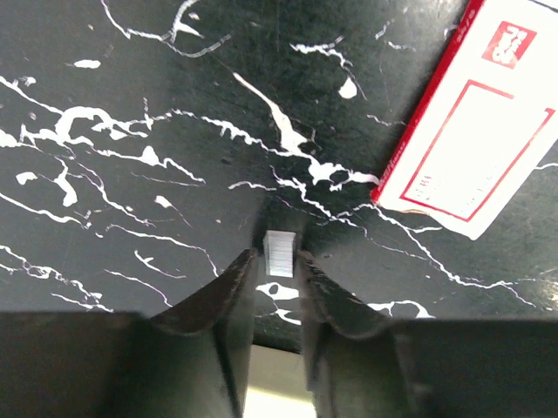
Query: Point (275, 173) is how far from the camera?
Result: Roughly 13.4 centimeters from the viewpoint.
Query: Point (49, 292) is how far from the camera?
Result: Roughly 19.8 centimeters from the viewpoint.
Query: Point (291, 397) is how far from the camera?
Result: Roughly 16.2 centimeters from the viewpoint.
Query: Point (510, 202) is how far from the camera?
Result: Roughly 12.3 centimeters from the viewpoint.
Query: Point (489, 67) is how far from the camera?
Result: Roughly 9.3 centimeters from the viewpoint.
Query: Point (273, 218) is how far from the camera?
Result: Roughly 14.4 centimeters from the viewpoint.
